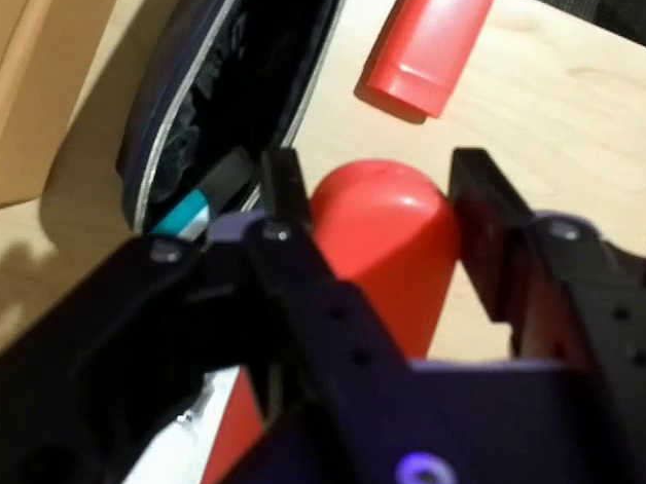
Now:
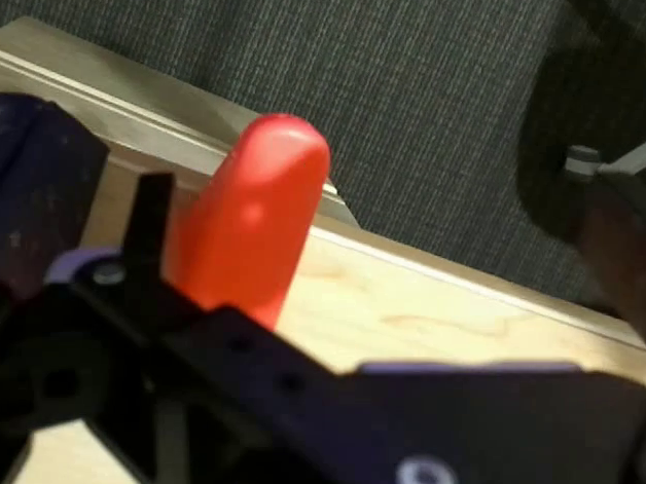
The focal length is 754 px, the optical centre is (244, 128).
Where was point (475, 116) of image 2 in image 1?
hidden
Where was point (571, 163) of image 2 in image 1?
hidden
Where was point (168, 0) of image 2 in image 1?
hidden
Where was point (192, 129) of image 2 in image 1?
hidden
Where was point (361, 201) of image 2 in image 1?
hidden
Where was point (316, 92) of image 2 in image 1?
hidden
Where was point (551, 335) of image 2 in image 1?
out of view
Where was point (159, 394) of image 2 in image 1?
on the gripper
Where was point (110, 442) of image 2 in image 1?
on the gripper
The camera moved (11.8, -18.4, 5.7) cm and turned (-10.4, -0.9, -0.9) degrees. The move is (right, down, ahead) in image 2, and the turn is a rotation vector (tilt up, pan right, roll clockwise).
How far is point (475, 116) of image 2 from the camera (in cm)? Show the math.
Same point in image 1: hidden, so can't triangulate
Depth ≈ 112.7 cm
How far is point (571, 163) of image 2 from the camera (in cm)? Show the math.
Same point in image 1: hidden, so can't triangulate
Depth ≈ 113.7 cm
